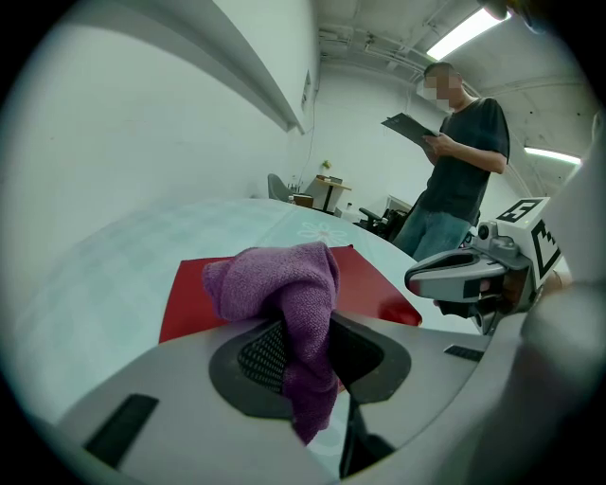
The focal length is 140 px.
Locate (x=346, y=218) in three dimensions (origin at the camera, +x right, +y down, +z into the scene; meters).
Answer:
(0.753, -0.412, 2.483)

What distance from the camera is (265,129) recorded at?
1.08 m

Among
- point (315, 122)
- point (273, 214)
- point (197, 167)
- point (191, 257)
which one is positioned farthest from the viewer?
point (315, 122)

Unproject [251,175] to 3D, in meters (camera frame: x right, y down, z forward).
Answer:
(-0.449, -0.562, 1.121)

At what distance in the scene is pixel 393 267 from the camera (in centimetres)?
32.2

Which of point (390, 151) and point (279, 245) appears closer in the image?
point (279, 245)

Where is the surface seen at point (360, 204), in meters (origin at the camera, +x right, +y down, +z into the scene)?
(1.093, -0.723, 2.627)

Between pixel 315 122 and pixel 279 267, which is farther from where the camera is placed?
pixel 315 122

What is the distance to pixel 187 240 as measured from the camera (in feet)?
0.86

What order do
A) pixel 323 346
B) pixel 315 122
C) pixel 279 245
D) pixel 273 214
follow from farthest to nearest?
pixel 315 122
pixel 273 214
pixel 279 245
pixel 323 346

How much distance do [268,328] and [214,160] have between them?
882 mm

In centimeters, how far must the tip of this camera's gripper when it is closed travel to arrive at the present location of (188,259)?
24.5

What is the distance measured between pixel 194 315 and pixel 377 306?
19.6cm

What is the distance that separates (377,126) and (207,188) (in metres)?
2.83

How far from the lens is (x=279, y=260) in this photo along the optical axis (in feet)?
0.29

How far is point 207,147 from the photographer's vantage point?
0.56 metres

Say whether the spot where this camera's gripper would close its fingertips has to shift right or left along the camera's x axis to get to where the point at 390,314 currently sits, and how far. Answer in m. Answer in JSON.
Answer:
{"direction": "right", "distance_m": 0.096}

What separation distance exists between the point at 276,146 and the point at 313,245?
1.78m

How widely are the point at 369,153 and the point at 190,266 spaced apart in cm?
291.2

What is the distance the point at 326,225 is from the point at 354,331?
408 mm

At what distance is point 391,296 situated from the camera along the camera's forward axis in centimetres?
17.0

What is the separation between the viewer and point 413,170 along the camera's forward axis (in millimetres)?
2209

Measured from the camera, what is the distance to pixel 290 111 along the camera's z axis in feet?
3.85

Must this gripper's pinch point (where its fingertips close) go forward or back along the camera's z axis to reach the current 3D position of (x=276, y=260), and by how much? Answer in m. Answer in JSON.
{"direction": "back", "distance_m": 0.022}

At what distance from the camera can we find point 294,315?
3.16 inches

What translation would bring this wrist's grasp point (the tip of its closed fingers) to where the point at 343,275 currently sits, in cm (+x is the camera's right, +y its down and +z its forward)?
(4.7, -0.6, 8.4)

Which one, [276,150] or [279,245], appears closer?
[279,245]
